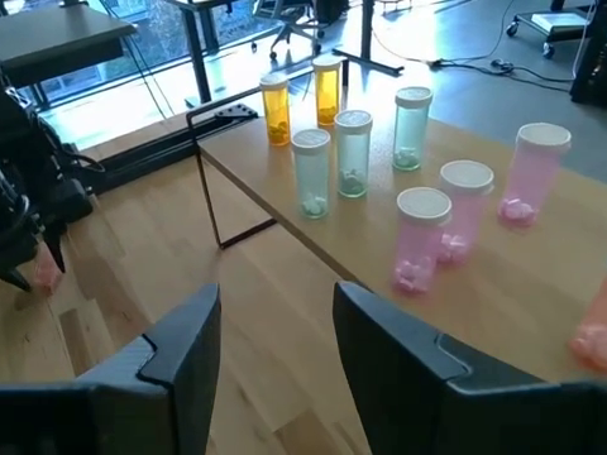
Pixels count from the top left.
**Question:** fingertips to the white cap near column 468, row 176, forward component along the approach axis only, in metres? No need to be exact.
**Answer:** roughly 0.12 m

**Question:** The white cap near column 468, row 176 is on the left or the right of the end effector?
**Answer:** right

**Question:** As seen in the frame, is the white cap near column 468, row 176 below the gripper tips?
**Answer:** no

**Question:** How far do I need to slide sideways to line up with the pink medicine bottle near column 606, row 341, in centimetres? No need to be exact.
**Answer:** 15 cm right

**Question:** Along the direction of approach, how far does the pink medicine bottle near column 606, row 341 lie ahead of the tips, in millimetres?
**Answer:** roughly 58 mm

